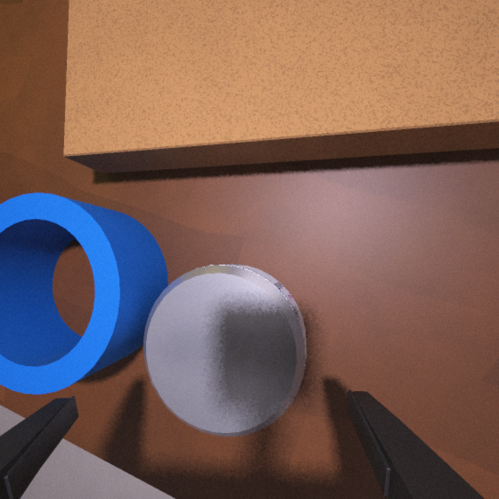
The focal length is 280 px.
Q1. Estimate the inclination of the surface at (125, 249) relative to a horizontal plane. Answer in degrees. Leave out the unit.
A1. 90

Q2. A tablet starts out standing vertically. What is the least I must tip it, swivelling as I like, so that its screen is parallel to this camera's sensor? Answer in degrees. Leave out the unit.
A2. 78

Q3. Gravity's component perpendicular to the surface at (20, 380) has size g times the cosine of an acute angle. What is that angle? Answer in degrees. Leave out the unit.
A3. 0

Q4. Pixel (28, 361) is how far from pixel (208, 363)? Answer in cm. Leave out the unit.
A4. 10

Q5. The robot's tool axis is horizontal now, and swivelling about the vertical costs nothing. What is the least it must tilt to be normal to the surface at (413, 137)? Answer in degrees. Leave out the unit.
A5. 0

